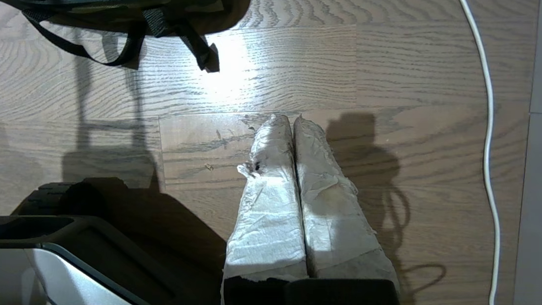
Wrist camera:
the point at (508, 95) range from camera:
0.515 m
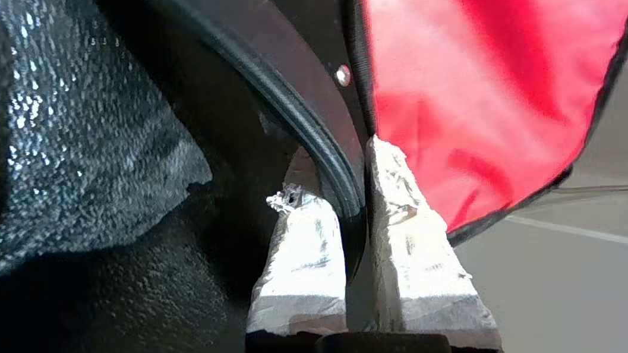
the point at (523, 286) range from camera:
0.634 m
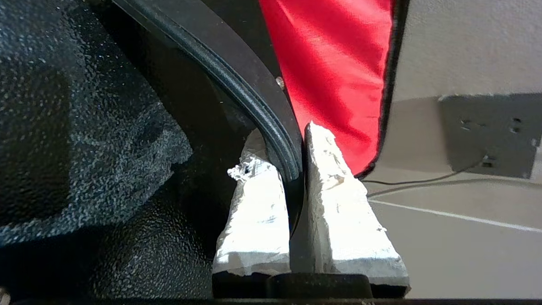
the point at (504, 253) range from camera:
0.559 m
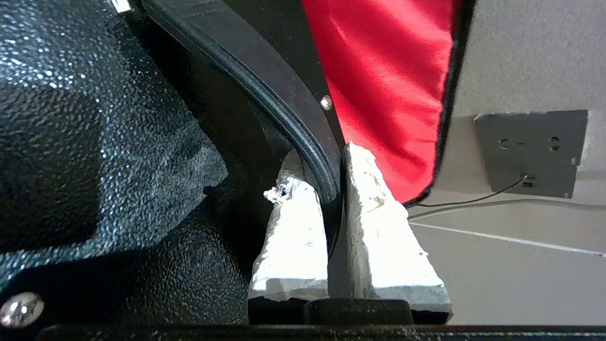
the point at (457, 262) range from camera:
0.637 m
